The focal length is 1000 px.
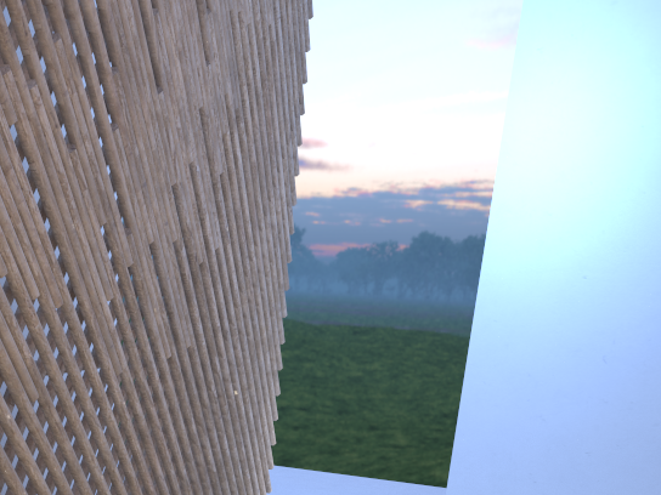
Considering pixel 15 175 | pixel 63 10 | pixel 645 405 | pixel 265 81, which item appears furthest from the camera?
pixel 645 405

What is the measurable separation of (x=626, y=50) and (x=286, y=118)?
4.94 metres

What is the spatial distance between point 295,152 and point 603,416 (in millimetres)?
4870

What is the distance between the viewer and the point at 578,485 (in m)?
8.73

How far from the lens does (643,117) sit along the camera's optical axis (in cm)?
886

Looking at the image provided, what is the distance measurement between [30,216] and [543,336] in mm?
7032

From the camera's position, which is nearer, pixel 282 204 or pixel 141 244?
pixel 141 244

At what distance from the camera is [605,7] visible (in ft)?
29.5

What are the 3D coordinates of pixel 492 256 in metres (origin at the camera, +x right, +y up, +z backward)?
(1.30, -0.10, -9.09)

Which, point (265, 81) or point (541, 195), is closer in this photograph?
point (265, 81)

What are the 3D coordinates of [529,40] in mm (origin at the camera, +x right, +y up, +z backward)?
(1434, 1350, -9142)

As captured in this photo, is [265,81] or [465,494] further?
[465,494]

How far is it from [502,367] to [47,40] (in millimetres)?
6982

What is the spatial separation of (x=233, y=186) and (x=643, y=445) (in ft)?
19.0

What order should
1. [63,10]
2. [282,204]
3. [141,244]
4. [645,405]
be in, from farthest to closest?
[645,405] → [282,204] → [141,244] → [63,10]

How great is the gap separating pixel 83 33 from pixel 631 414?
696 centimetres

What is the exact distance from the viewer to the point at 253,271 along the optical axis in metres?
4.27

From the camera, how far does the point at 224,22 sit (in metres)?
3.70

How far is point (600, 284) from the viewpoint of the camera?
8.83 metres

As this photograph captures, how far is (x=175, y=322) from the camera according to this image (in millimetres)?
3343

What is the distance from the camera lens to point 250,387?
436cm

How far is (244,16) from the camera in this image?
12.9 feet

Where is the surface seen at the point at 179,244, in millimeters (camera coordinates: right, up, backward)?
(-458, 17, -3356)
